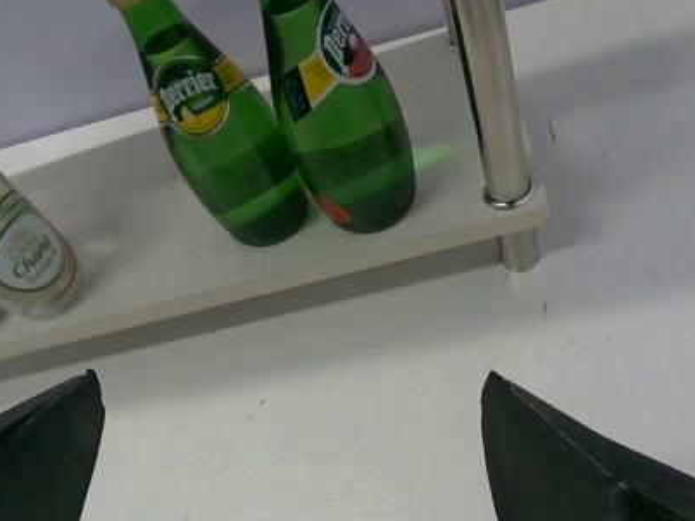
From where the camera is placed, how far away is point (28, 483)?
10.6 centimetres

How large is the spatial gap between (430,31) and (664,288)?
1.140 feet

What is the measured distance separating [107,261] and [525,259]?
0.29m

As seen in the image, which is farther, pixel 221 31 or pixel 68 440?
pixel 221 31

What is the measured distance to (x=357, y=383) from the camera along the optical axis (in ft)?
1.44

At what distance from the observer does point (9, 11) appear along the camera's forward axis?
645 mm

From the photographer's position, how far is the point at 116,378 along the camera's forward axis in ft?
1.66

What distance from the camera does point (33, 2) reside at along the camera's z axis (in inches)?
25.06

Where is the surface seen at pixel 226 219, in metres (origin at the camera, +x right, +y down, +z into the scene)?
(-0.077, -0.025, 0.429)

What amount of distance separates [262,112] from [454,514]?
25.1 centimetres

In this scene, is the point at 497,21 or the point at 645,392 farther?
the point at 645,392

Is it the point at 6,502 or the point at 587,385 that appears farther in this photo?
the point at 587,385

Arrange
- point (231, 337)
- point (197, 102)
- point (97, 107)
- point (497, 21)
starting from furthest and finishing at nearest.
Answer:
point (97, 107), point (231, 337), point (197, 102), point (497, 21)

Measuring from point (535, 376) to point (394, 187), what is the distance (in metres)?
0.14

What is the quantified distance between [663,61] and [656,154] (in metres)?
0.10

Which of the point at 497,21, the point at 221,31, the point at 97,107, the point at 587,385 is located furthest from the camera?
the point at 97,107

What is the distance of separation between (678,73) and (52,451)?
0.53 meters

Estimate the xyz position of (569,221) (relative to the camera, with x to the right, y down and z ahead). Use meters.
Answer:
(0.150, -0.025, 0.468)

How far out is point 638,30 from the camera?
0.56 m

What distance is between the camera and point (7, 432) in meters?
0.10

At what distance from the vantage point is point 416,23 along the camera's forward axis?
25.52 inches

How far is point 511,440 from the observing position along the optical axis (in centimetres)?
12.5

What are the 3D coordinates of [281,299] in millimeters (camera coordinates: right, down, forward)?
(-49, 29, 503)
